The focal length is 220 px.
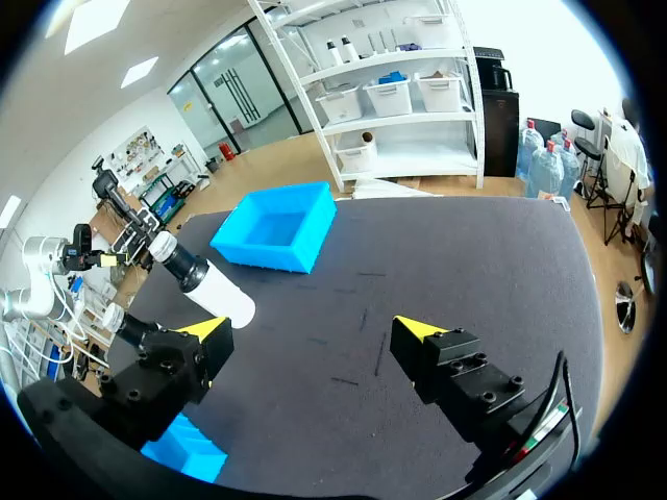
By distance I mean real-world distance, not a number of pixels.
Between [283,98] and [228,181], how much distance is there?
1631 millimetres

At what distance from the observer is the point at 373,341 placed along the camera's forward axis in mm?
259

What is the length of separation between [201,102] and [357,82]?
3.634 meters

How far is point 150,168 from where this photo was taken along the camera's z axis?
3233 millimetres

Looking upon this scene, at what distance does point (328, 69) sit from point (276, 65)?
227.7 centimetres

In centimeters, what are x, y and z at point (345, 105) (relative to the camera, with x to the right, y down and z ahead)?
(16.0, -91.3, 124.5)

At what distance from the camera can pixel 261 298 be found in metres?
0.378

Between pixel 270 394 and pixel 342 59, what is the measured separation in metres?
1.610

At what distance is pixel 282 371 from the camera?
0.884 ft

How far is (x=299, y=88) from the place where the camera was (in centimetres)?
120.3

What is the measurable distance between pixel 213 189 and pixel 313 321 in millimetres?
3680

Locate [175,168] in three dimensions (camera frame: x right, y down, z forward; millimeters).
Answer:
(-3066, -1597, 3712)

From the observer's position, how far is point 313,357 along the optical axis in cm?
27.1

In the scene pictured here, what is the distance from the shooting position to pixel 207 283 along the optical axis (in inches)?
10.70

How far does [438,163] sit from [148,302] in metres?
1.790

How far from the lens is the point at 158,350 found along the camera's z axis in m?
0.058

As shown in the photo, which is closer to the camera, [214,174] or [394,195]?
[394,195]

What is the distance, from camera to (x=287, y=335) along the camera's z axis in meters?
0.308

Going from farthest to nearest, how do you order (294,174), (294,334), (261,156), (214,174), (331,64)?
(214,174) → (261,156) → (294,174) → (331,64) → (294,334)

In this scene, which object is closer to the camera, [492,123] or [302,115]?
[492,123]

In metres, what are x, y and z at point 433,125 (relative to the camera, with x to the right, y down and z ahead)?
(0.888, -0.943, 1.407)

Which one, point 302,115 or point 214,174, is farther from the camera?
point 214,174

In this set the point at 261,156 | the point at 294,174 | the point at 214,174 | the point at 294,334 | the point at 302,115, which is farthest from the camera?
the point at 214,174
